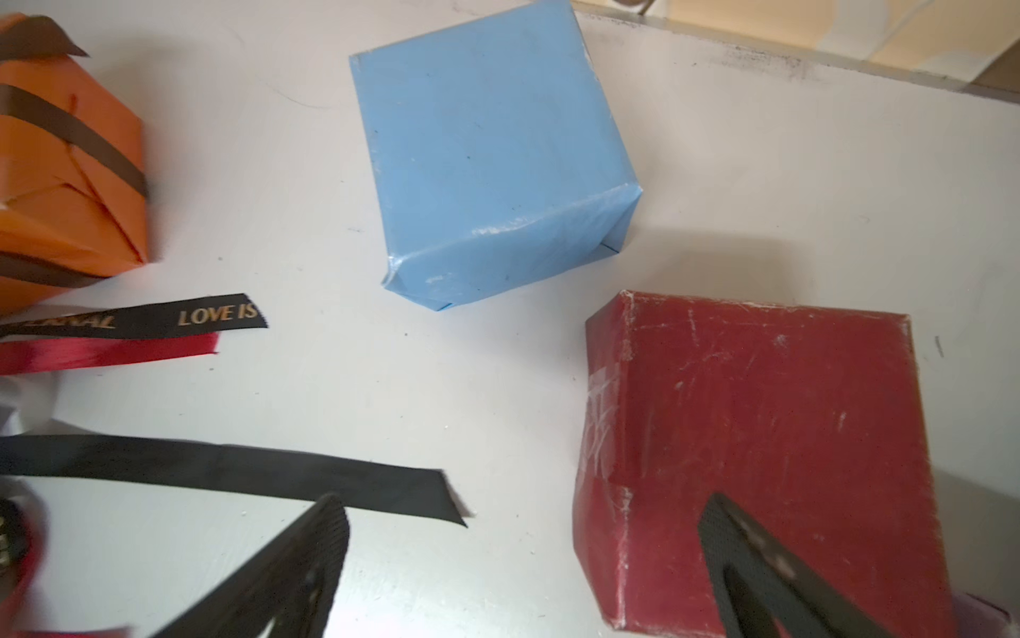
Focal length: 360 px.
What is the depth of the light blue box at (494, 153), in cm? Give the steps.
Actual size ≈ 13.0 cm
Edge pixels: (376, 189), (612, 118)
Apparent size = √((612 − 376)² + (189 − 118)²) = 246 px
Distance = focal length × actual size / apparent size = 360 × 13.0 / 246 = 19.0 cm
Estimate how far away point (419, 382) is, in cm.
23.7
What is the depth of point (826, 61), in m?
0.309
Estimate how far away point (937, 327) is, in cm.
24.3
